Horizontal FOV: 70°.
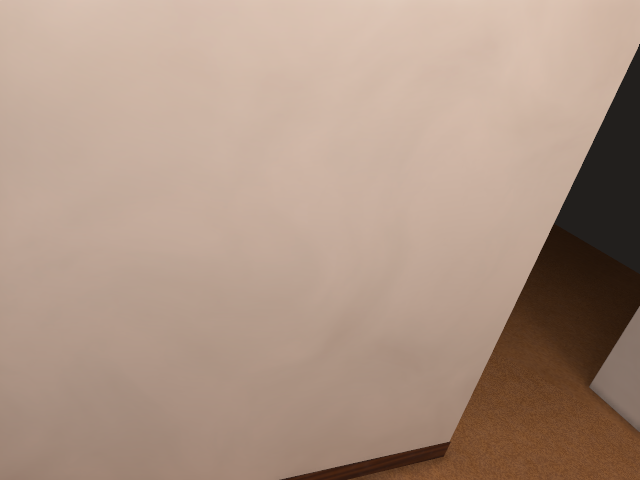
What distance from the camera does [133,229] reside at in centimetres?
74.0

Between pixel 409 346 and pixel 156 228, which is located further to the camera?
pixel 409 346

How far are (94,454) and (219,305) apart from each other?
1.411 ft

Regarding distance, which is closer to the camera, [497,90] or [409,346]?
[497,90]

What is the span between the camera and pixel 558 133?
978mm

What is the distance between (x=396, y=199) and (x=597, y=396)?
5.406 ft

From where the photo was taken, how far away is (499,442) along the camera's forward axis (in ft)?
5.250

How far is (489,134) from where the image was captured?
2.988 ft

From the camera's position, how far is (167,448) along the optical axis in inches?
39.99

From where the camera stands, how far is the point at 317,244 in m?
0.890

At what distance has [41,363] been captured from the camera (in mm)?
799

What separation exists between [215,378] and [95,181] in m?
0.490

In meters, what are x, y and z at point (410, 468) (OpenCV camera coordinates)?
(0.285, 0.721, 1.429)

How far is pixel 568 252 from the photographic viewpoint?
340.6cm

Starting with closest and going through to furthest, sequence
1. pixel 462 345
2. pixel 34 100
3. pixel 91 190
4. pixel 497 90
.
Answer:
pixel 34 100, pixel 91 190, pixel 497 90, pixel 462 345

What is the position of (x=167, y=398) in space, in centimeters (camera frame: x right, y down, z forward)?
(-31.8, 33.0, 94.4)

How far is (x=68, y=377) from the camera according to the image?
833 millimetres

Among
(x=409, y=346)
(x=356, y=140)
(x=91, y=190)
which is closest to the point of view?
(x=91, y=190)

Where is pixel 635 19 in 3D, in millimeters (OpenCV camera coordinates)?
(628, -439, 902)

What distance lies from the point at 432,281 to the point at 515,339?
139.0 centimetres

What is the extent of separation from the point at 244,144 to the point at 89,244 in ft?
0.970

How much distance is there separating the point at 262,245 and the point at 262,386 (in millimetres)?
372

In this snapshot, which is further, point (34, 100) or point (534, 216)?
point (534, 216)
